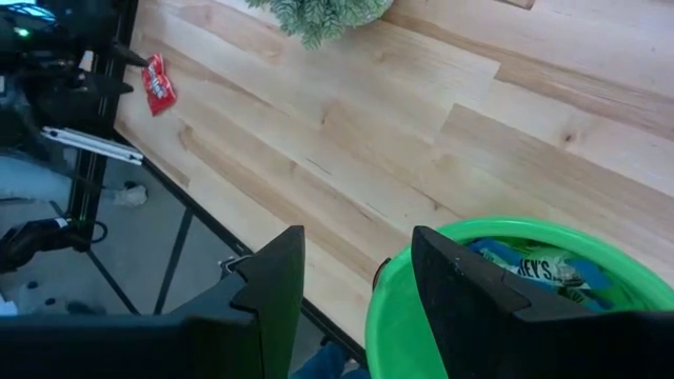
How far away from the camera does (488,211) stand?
30.4 cm

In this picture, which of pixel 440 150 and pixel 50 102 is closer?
pixel 440 150

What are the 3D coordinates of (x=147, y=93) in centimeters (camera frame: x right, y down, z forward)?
(-30.2, -15.3, 55.2)

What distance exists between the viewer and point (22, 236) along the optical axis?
2.057 ft

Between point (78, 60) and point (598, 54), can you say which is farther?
point (78, 60)

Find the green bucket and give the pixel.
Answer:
(506,237)

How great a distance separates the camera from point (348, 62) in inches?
14.41

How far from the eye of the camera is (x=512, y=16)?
0.926 feet

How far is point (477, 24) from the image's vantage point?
29.7 cm

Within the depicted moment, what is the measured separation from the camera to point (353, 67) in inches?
14.31

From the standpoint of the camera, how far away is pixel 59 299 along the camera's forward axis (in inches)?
121.99

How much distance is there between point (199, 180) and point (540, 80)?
17.47 inches

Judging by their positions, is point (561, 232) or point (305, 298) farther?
point (305, 298)

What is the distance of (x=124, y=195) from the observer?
7.011ft

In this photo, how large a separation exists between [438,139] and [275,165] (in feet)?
0.668

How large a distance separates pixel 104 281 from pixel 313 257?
283.7 centimetres

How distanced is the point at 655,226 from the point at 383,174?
0.708 ft

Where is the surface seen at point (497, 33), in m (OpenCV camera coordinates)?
(0.138, -0.131, 0.289)
